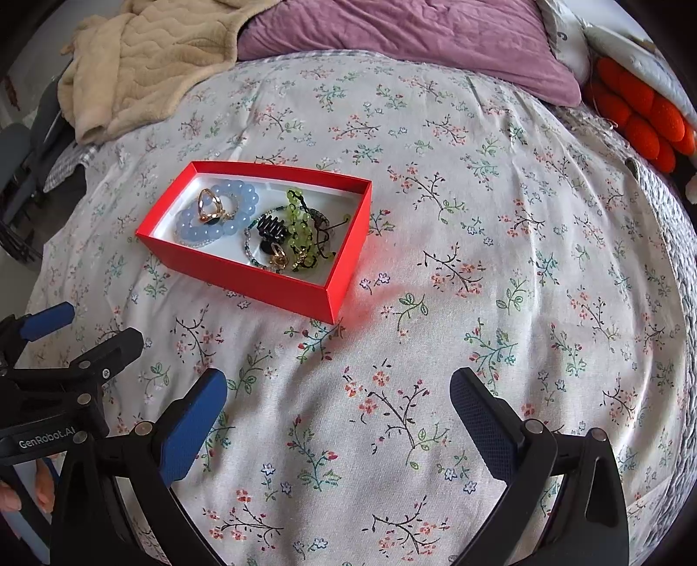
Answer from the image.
Ranking point [255, 504] and point [523, 166] by distance from the camera, which comes out farther?
A. point [523, 166] B. point [255, 504]
=> A
Let me know the depth of point [213, 383].
A. 1.9 inches B. 3.5 inches
=> B
Please determine how far apart point [337, 459] and point [521, 334] are.
A. 2.0 inches B. 6.5 inches C. 1.1 inches D. 3.6 inches
=> B
